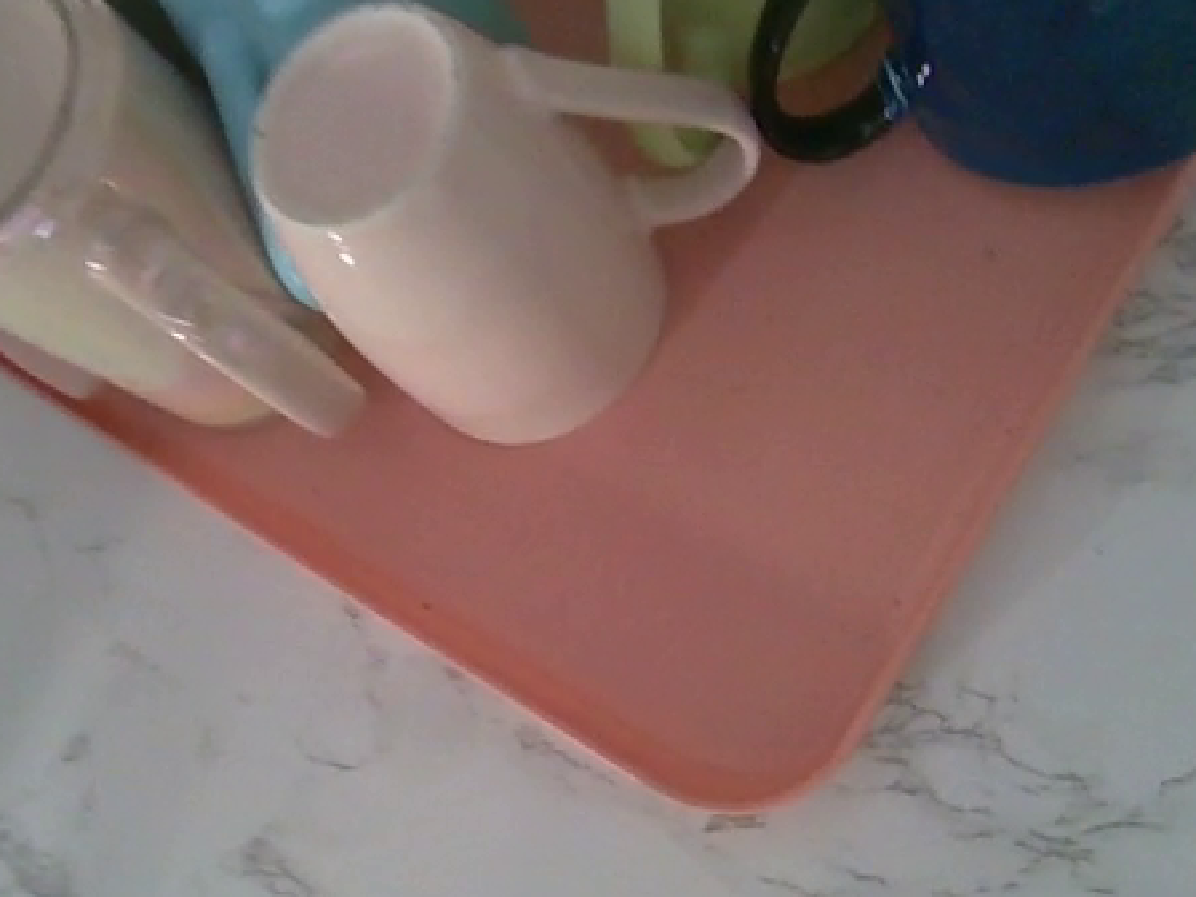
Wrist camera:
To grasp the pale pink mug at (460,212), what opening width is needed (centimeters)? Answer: Somewhere near 8.1 centimeters.
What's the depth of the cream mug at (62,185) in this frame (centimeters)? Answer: The camera is 24.2 centimeters from the cream mug at (62,185).
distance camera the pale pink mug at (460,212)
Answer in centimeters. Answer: That's 21.7 centimeters.
